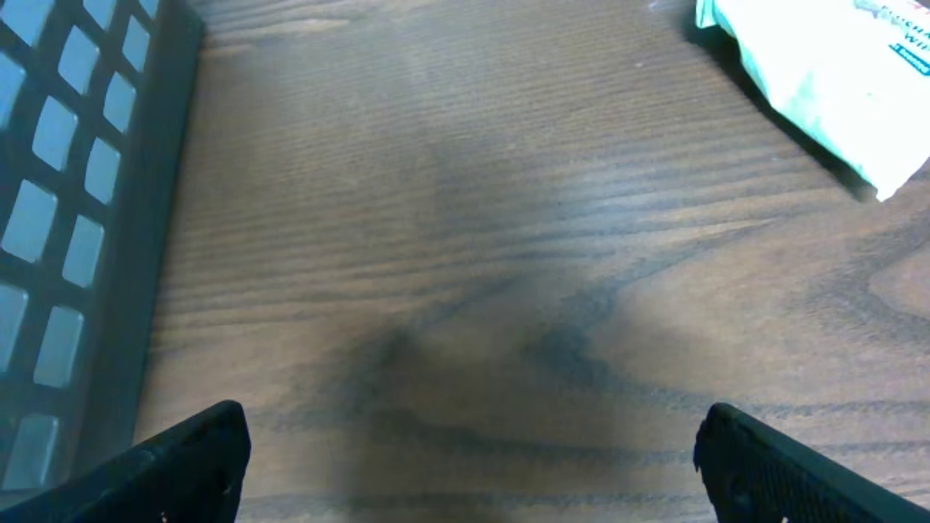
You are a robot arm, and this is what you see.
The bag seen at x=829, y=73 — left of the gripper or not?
Nope
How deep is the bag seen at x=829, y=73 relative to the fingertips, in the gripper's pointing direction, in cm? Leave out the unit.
12.4
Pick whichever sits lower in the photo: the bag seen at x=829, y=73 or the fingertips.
The fingertips
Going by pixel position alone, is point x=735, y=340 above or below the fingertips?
Above
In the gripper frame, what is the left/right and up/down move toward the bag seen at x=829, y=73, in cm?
right by 14.0; up by 5.8
